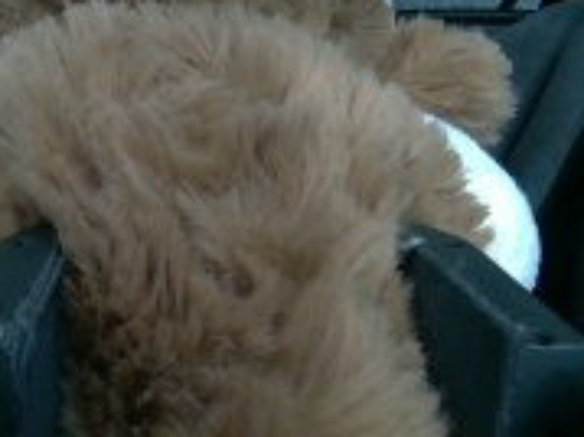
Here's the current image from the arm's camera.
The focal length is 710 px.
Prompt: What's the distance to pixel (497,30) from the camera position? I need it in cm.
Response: About 40.8 centimeters

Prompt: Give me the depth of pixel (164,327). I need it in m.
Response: About 0.081 meters

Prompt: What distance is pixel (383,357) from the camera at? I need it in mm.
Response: About 83 millimeters

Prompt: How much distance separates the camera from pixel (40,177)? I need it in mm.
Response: About 89 millimeters

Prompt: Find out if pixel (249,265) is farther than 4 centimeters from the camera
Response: Yes

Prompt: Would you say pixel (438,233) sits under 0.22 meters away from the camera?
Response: Yes

